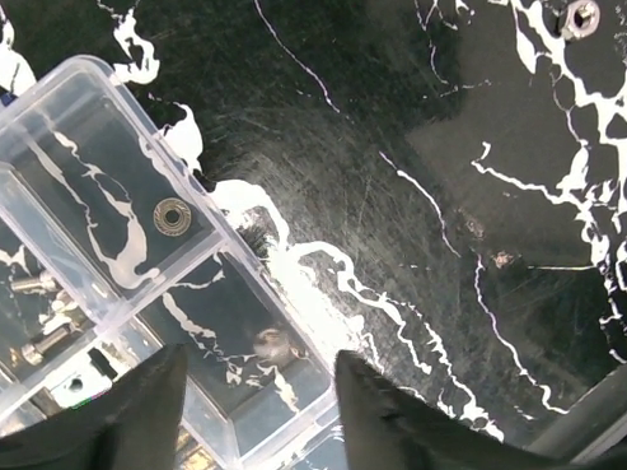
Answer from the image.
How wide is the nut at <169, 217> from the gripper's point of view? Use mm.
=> 14 millimetres
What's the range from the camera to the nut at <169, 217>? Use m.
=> 0.185 metres
